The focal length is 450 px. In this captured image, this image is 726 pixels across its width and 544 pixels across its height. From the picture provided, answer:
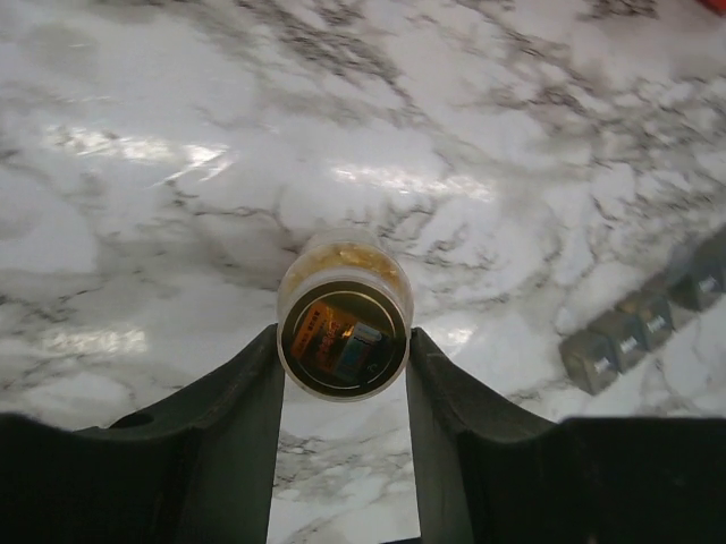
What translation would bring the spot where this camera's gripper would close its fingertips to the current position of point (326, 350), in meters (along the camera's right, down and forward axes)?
(-0.005, 0.003, -0.020)

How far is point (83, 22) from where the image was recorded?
0.196 meters

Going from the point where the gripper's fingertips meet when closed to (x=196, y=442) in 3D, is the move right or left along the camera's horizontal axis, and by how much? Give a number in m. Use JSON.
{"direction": "left", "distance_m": 0.019}

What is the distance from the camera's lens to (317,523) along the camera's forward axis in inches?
10.92

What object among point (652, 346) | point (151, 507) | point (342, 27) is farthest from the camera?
point (652, 346)

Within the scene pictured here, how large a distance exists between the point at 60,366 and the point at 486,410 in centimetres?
21.9

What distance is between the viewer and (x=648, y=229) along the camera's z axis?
0.334 meters

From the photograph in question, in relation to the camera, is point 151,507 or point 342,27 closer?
point 151,507

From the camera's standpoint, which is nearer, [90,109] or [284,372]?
[284,372]

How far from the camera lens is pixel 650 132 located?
0.319 meters

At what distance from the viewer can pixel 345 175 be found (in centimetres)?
24.7

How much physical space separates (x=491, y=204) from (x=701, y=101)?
0.655 feet

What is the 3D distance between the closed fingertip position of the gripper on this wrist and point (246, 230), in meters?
0.111

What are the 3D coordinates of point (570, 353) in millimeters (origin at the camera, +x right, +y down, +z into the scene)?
(144, 53, 312)

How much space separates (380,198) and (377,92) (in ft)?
0.192

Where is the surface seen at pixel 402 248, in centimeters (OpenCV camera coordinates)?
(2.2, -1.7, 26.6)

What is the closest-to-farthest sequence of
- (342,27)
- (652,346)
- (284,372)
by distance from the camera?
(284,372)
(342,27)
(652,346)

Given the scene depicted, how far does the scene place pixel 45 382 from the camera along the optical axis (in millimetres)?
213

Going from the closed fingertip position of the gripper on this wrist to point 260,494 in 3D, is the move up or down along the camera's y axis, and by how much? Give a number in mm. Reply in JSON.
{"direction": "down", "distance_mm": 34}

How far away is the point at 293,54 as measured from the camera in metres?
0.228

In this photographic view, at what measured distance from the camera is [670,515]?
0.029 metres

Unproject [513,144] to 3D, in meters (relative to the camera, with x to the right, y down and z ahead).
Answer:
(0.094, -0.085, 0.281)

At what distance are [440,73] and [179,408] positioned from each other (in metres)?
0.241

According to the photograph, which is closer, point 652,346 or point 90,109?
point 90,109

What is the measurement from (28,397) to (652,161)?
1.367 ft

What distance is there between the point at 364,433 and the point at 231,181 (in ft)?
0.557

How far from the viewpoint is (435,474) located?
0.302ft
